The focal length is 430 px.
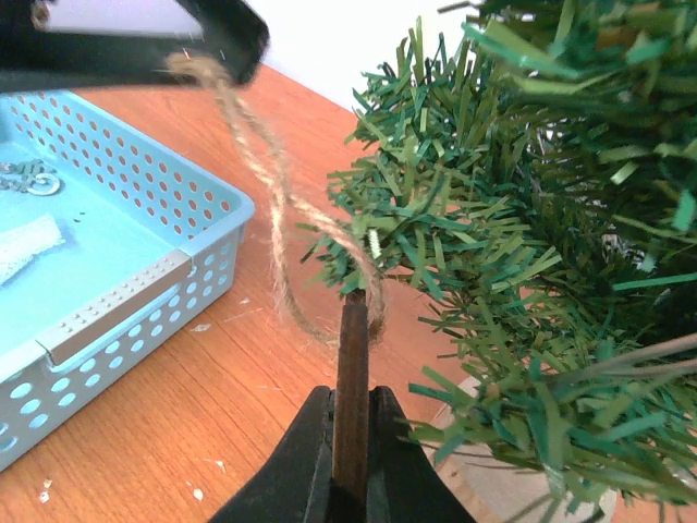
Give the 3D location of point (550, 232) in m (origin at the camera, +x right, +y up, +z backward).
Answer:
(0.068, 0.009, -0.143)

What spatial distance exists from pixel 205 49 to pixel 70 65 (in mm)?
31

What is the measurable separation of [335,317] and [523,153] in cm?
21.3

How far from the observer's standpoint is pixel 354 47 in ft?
1.919

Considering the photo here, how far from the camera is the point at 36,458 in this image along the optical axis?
0.219m

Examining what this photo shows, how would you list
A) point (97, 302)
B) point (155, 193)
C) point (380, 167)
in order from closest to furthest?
point (380, 167) → point (97, 302) → point (155, 193)

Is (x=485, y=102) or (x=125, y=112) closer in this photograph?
(x=485, y=102)

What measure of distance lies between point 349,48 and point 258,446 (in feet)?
1.750

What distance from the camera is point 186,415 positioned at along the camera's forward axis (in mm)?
251

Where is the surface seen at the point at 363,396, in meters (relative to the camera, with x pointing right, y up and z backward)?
(0.003, -0.026, -0.080)

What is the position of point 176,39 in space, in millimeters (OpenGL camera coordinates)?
(-41, 53, -101)

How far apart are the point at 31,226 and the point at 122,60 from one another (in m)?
0.281

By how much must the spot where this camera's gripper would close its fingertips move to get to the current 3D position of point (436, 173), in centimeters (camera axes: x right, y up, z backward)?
(2.6, 5.9, -3.7)

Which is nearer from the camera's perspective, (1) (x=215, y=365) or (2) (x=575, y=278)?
(2) (x=575, y=278)

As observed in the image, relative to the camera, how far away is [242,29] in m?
0.101

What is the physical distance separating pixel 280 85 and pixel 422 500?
0.647m

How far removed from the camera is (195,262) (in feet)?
0.784

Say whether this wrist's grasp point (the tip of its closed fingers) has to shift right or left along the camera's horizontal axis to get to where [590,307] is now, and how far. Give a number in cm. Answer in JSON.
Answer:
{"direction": "right", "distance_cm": 7.8}

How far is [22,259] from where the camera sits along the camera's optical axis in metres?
0.294

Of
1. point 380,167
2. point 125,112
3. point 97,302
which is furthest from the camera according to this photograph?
point 125,112

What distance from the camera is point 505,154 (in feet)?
0.449

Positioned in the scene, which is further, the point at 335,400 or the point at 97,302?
the point at 97,302

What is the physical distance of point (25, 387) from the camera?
0.188 meters

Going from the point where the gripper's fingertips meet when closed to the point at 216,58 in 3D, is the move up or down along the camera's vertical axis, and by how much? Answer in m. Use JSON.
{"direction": "up", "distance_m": 0.081}

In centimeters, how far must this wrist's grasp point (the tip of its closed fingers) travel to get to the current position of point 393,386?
20.9

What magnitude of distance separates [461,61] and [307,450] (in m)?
0.130

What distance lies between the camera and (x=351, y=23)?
57.3 cm
